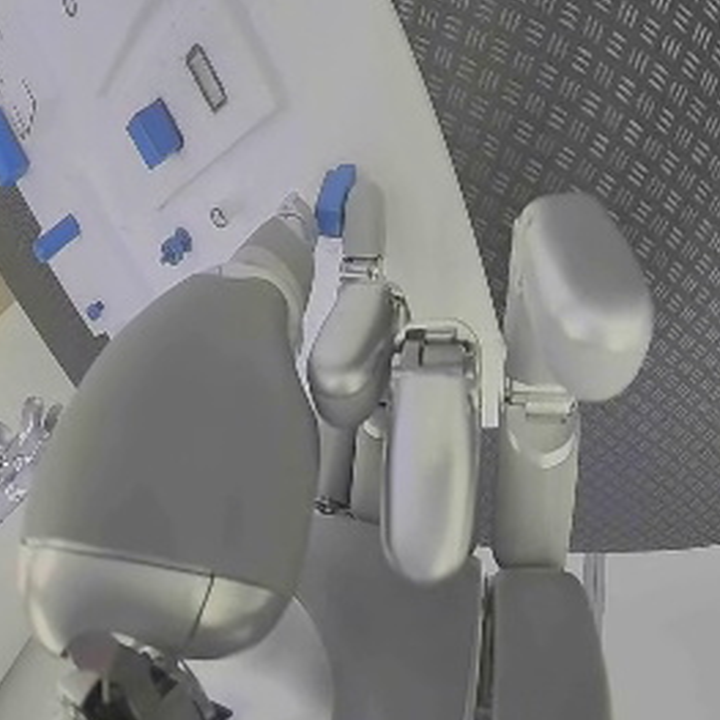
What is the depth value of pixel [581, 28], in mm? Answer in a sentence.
In this image, the depth of pixel [581, 28] is roughly 88 millimetres.
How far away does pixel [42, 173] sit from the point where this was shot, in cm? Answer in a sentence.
Relative to the camera, pixel [42, 173] sits at a depth of 21.9 centimetres.
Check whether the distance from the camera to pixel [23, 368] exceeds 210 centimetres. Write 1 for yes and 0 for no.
0
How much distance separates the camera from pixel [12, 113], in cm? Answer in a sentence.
In camera coordinates, pixel [12, 113] has a depth of 18.3 centimetres.
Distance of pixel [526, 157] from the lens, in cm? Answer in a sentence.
The distance between the lens and pixel [526, 157] is 12.1 centimetres.
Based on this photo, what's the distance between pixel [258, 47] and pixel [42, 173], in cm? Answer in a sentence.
A string stretched from pixel [258, 47] to pixel [42, 173] would measure 25.4 centimetres.
